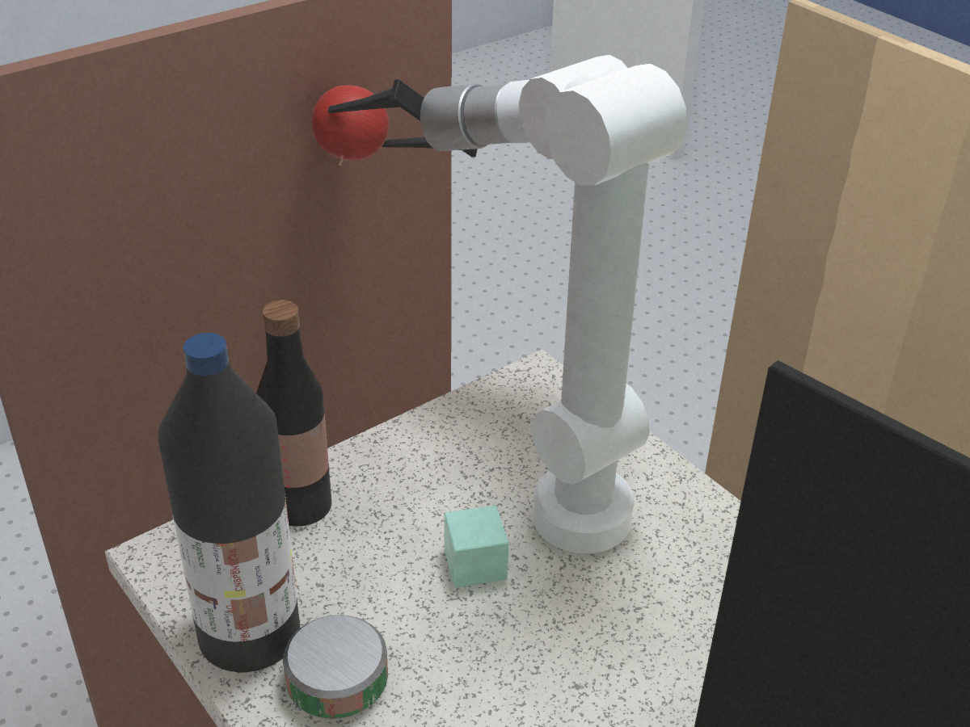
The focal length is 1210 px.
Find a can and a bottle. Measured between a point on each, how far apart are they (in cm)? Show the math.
Can: at (335, 666), depth ~ 97.5 cm
Bottle: at (229, 511), depth ~ 89.8 cm
Offset across the image ~ 15.2 cm
Depth offset = 97.5 - 89.8 = 7.7 cm
Straight-line distance = sqrt(offset across the image**2 + depth offset**2) = sqrt(15.2**2 + 7.7**2) = 17.0 cm
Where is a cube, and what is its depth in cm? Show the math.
Pixel: (475, 546)
Edges: (470, 509), (481, 582)
Size in pixels = sqrt((481 - 470)**2 + (582 - 509)**2) = 74 px
Actual size ~ 6.7 cm
Distance from the camera = focal length * actual size / size in pixels = 1210 * 6.7 / 74 = 109.6 cm
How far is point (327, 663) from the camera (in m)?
0.978
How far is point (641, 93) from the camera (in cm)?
88.0
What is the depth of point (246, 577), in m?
0.945
